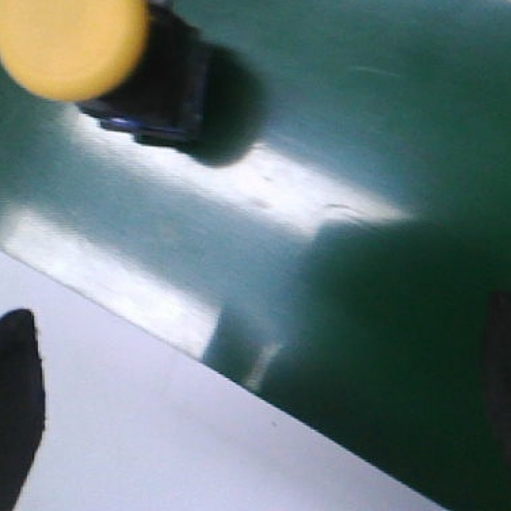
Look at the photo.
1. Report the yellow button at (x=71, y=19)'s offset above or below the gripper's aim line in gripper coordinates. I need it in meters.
The TCP, moving up or down in the end effector's frame to center on the yellow button at (x=71, y=19), needs to go 0.05 meters up.
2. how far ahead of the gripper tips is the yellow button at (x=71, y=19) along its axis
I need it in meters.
The gripper's remaining advance to be level with the yellow button at (x=71, y=19) is 0.05 meters.
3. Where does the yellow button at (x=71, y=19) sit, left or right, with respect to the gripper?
To bring the tool in line with the yellow button at (x=71, y=19), nudge it left.
